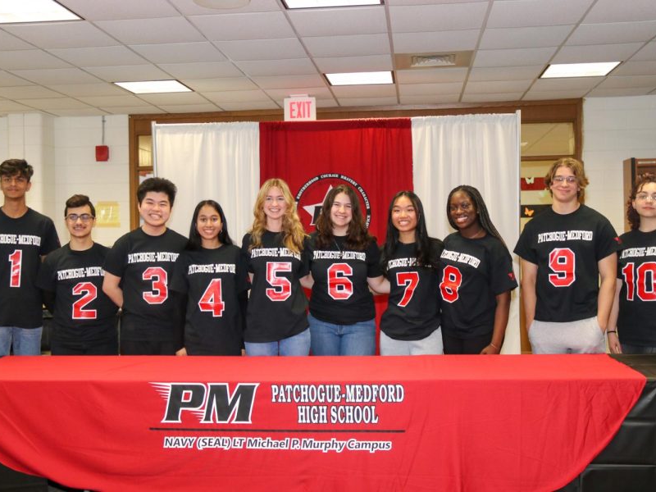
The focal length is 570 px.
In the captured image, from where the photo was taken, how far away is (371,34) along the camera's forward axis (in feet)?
15.7

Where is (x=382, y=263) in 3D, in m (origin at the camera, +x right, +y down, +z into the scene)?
(0.30, 0.10, 3.12)

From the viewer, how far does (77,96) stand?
266 inches

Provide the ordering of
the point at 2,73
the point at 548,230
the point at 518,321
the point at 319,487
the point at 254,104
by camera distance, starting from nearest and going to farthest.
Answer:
the point at 319,487, the point at 548,230, the point at 518,321, the point at 2,73, the point at 254,104

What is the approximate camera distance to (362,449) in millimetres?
1961

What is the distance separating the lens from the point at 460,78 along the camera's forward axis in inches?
242

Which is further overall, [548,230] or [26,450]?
[548,230]

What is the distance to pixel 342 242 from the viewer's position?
317cm

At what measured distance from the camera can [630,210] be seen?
322 centimetres

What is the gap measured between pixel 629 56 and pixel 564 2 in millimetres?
1754

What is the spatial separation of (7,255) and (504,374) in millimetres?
2829

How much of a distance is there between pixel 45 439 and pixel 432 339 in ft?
5.99

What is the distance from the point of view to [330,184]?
4.64 metres

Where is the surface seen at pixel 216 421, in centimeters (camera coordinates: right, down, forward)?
(-40, 62, 201)

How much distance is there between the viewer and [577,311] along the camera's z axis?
2.87 metres

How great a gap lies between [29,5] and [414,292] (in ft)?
11.7

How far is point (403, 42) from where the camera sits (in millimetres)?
4995

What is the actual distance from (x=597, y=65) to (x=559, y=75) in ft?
1.33

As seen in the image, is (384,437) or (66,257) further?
(66,257)

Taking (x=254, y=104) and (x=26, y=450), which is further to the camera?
(x=254, y=104)

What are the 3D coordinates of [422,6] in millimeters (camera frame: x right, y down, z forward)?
(709, -1790, 4229)

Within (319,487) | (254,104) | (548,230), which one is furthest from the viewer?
(254,104)

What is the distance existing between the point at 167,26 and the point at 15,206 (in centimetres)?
205
